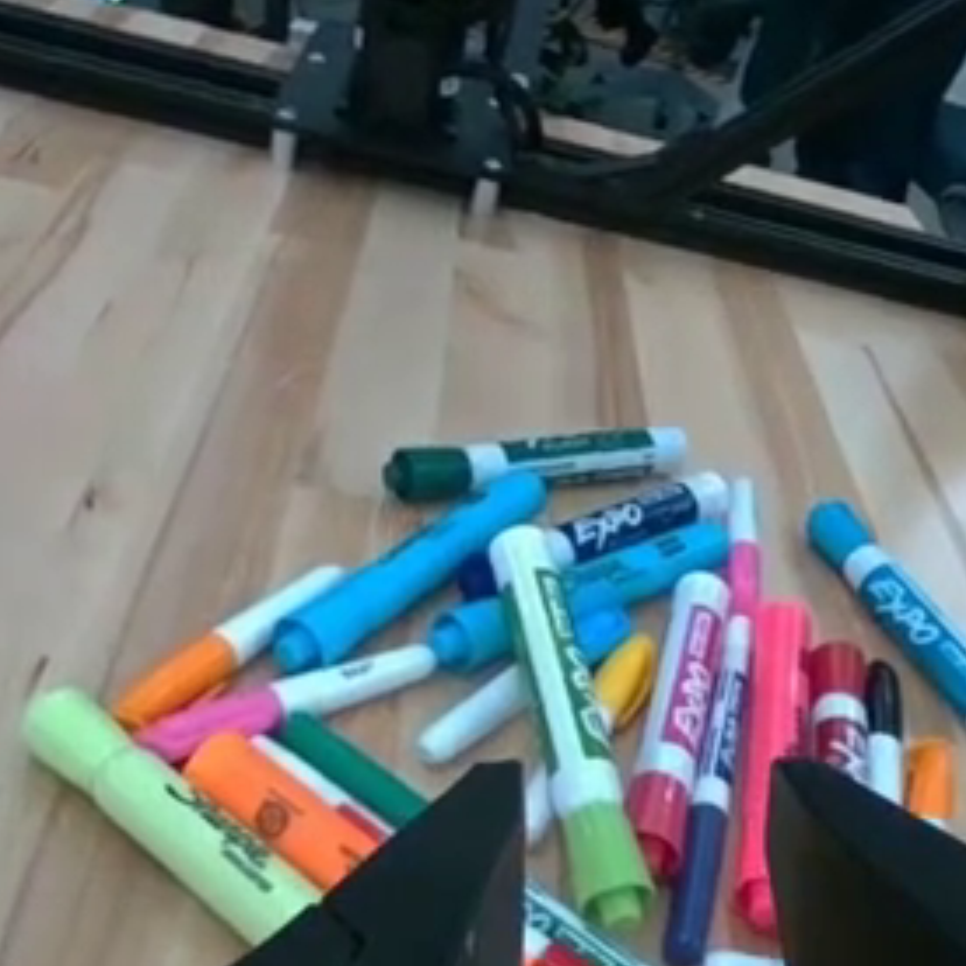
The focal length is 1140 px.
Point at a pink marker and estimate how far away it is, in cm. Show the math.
Location: (372, 677)
Endpoints: (144, 748), (433, 652)
Size in the image = √((433 − 144)² + (748 − 652)²) = 305 px
True size ≈ 8.2 cm
Depth = focal length × true size / size in the image = 1140 × 8.2 / 305 = 30.6 cm
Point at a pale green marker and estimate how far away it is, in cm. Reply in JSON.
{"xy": [610, 887], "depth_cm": 25.8}
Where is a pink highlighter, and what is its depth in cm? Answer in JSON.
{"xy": [782, 621], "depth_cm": 35.9}
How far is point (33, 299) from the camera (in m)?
0.424
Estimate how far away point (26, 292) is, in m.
0.425
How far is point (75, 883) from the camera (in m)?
0.247
